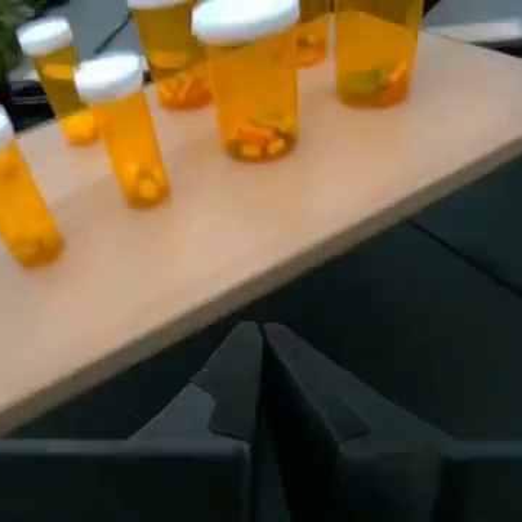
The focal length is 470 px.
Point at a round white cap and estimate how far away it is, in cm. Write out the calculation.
Position in the image: (110, 74)
Opposite edges: (76, 83), (142, 70)
Apparent span = √((142 - 76)² + (83 - 70)²) = 67 px
True span ≈ 2.6 cm
Distance = focal length × true span / apparent span = 470 × 2.6 / 67 = 18.2 cm
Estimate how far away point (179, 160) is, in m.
0.247
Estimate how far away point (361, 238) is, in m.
0.198
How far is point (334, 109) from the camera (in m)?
0.258
